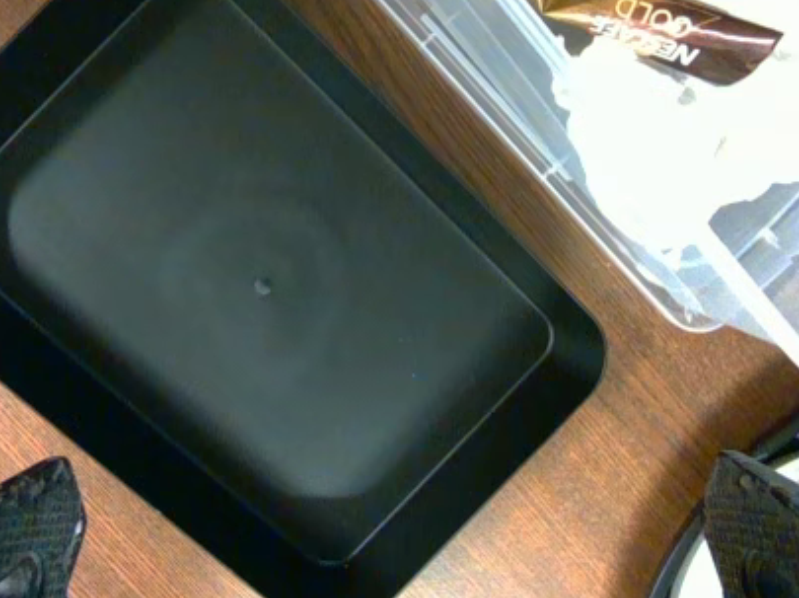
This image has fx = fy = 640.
Give the straight-line distance between the shallow black tray located at column 166, row 222 and the tool tip.
=> 229 millimetres.
